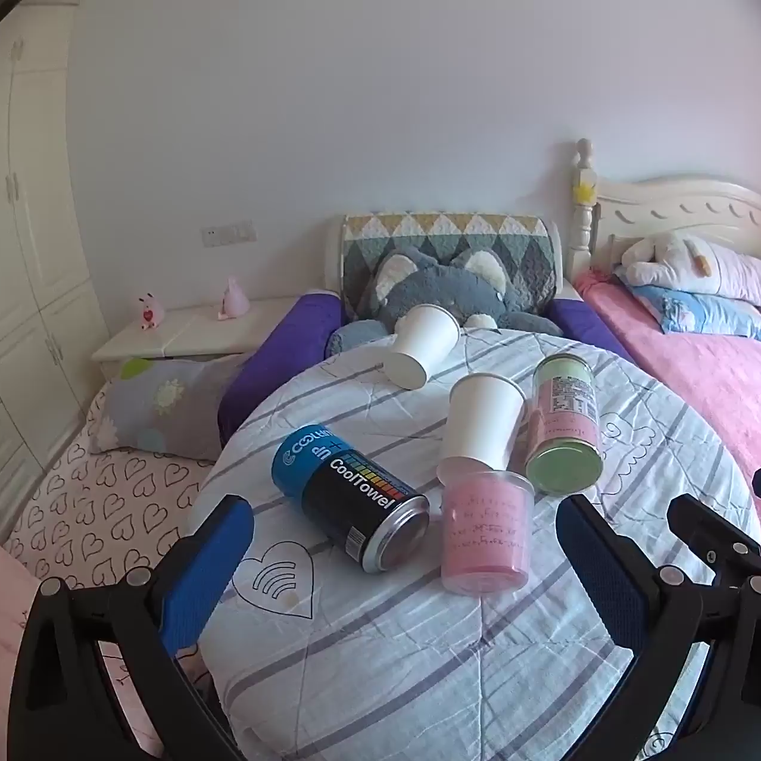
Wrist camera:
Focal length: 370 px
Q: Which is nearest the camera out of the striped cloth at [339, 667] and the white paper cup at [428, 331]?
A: The striped cloth
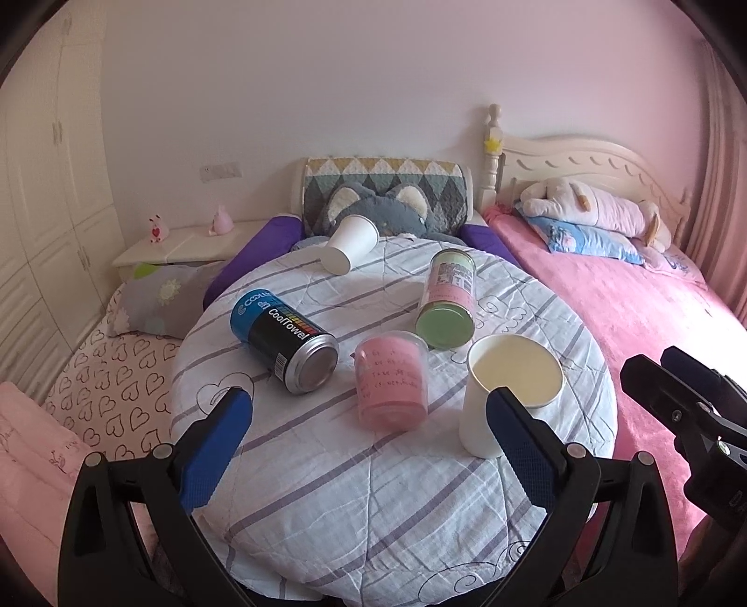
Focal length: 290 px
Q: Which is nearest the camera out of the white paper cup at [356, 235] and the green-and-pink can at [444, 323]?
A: The green-and-pink can
